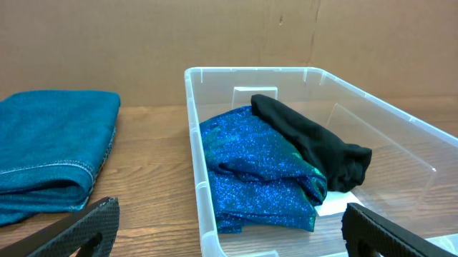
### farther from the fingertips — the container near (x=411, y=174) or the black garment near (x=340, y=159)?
the container

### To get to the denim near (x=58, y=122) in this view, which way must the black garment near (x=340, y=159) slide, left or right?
left

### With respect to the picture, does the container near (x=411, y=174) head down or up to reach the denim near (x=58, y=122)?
up

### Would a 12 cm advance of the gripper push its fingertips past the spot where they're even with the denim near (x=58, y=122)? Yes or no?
no

